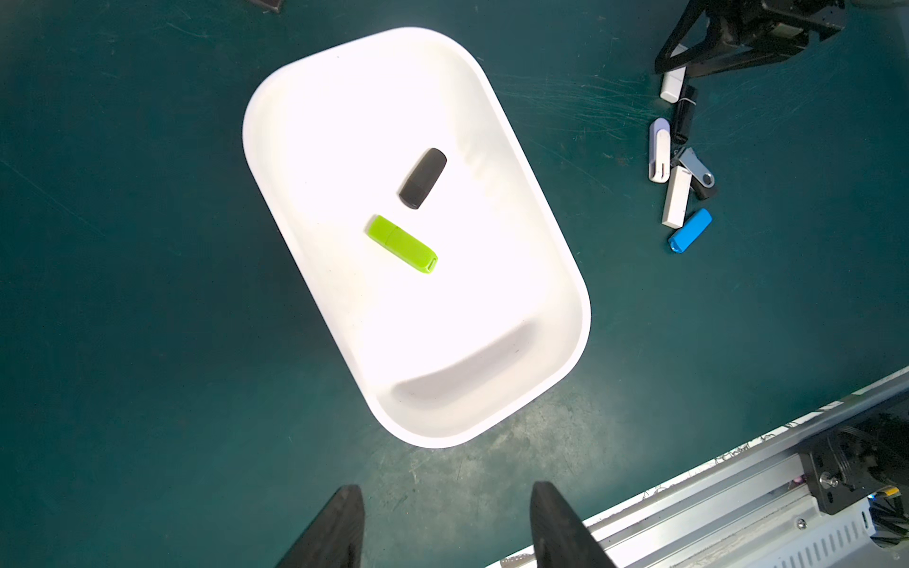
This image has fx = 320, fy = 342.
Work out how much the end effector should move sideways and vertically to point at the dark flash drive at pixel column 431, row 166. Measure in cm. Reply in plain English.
1.6cm left and 5.9cm up in the gripper's own frame.
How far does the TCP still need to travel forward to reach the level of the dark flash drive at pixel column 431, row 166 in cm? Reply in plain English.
About 21.3cm, forward only.
